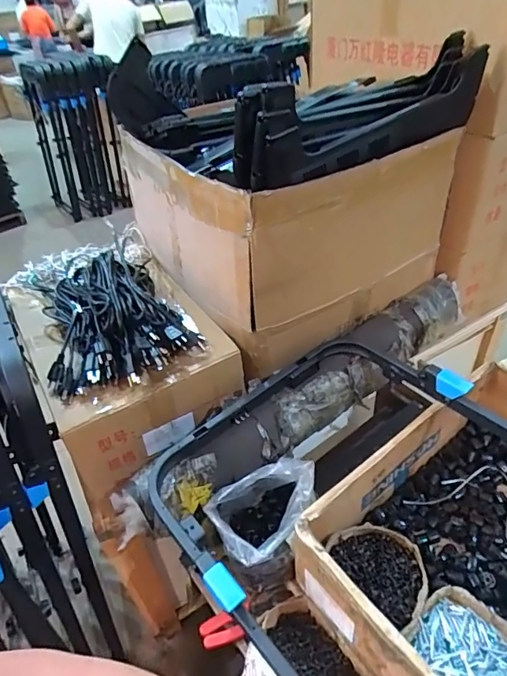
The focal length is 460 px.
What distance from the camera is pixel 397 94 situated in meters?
0.817

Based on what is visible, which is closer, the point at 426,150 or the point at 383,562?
the point at 383,562

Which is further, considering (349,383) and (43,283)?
(43,283)

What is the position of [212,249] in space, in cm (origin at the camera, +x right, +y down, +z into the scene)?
(-7.6, -16.7, 86.8)

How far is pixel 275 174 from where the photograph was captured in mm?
711

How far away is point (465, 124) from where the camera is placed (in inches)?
35.00

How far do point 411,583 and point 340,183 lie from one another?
0.637 meters

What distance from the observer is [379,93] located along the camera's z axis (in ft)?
2.716

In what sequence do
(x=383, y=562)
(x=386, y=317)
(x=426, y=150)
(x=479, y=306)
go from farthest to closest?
(x=479, y=306), (x=386, y=317), (x=426, y=150), (x=383, y=562)

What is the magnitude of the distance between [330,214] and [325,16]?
63.3 centimetres

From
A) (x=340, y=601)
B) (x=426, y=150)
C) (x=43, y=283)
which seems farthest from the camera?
(x=43, y=283)

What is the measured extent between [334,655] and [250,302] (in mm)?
571

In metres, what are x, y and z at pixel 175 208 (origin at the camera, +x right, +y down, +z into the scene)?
(-0.159, -0.262, 0.935)

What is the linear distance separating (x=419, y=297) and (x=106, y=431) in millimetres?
724

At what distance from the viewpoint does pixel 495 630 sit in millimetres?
650

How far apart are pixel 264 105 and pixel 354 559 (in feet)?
2.305

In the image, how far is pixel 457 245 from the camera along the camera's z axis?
1.075 metres

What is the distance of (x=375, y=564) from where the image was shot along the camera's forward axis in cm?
73.5

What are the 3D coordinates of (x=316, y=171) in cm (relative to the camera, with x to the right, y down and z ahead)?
(10.1, -26.4, 73.2)

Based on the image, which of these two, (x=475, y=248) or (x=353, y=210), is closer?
(x=353, y=210)

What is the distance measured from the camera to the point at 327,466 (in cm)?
107.9

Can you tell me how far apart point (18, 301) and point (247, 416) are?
625mm

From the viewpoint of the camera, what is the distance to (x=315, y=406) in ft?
2.820
